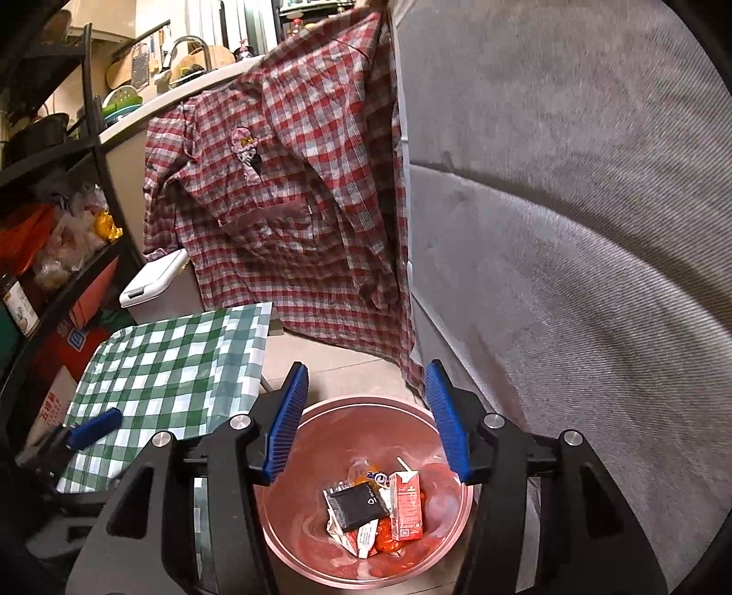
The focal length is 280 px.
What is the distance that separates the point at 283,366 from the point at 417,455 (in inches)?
20.55

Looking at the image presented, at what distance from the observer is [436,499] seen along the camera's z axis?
33.5 cm

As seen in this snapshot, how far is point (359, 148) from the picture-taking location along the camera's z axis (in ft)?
1.182

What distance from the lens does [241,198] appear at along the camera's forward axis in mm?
642

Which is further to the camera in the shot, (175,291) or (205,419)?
(175,291)

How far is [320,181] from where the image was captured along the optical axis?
472mm

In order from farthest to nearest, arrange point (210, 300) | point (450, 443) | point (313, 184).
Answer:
point (210, 300), point (313, 184), point (450, 443)

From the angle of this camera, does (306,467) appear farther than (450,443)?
Yes

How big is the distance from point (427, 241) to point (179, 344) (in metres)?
0.453

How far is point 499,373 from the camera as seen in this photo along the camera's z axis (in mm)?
209

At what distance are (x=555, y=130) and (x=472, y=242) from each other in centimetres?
13.3

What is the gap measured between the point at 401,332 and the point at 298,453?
0.339 m

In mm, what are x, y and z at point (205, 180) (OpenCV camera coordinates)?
(-423, -317, 606)

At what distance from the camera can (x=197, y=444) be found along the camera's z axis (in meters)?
0.067

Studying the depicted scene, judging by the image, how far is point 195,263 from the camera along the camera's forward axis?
29.21 inches

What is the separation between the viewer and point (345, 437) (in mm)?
384

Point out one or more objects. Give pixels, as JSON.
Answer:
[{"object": "pink bowl", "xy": [293, 540]}]

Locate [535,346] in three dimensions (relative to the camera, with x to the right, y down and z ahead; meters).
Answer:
(0.109, 0.030, 0.154)
